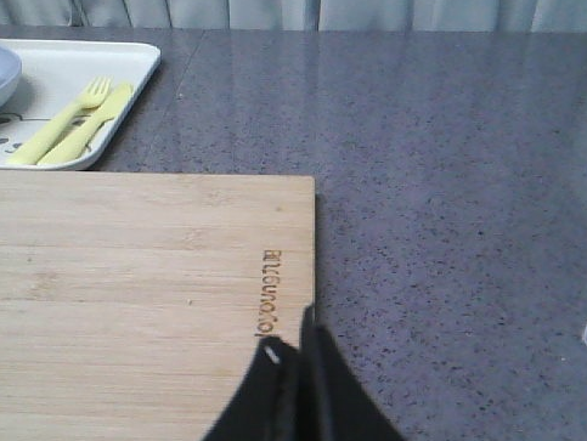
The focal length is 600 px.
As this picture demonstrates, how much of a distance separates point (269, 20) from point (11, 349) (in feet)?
1.784

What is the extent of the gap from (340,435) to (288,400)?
0.040 ft

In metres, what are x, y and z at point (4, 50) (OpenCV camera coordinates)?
(-0.272, -0.160, 0.562)

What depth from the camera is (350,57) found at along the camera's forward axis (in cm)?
65.0

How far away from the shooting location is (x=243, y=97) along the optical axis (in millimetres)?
560

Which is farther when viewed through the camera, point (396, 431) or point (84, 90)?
point (84, 90)

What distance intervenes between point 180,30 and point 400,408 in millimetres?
575

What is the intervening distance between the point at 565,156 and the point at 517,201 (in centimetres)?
8.6

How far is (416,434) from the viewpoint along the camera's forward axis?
0.265 m

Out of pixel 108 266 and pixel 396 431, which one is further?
pixel 108 266

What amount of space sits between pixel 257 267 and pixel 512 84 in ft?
1.258

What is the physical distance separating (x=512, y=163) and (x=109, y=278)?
0.311 metres

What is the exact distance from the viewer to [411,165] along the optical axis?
458 mm

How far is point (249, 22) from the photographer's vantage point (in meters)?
0.723

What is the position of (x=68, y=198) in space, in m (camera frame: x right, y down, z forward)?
(-0.145, -0.014, 0.385)

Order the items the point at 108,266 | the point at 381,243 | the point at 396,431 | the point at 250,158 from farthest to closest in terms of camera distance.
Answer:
the point at 250,158 > the point at 381,243 > the point at 108,266 > the point at 396,431

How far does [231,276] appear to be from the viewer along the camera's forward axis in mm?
325

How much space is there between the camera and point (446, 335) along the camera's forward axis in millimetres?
313

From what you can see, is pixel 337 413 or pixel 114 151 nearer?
pixel 337 413

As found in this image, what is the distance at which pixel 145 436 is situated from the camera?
0.244 meters

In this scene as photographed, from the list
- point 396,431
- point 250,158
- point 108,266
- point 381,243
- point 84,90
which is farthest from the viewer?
point 84,90

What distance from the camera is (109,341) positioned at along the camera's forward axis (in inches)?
11.23

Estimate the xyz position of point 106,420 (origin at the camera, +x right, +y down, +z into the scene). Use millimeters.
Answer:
(-78, 83, 250)
